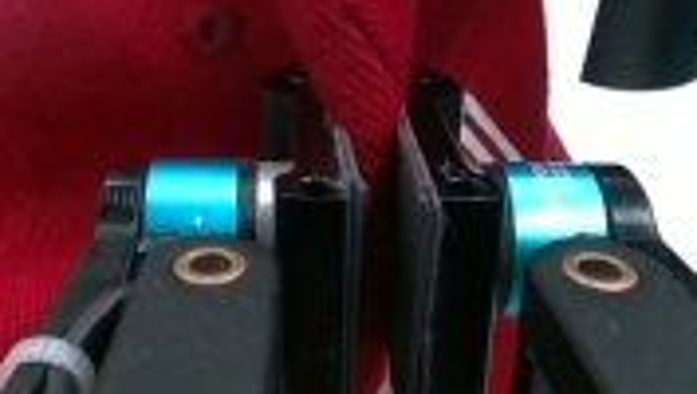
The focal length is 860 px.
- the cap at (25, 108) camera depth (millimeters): 108
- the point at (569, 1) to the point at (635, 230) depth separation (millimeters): 430
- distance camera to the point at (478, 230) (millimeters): 81
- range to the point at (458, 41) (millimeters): 119
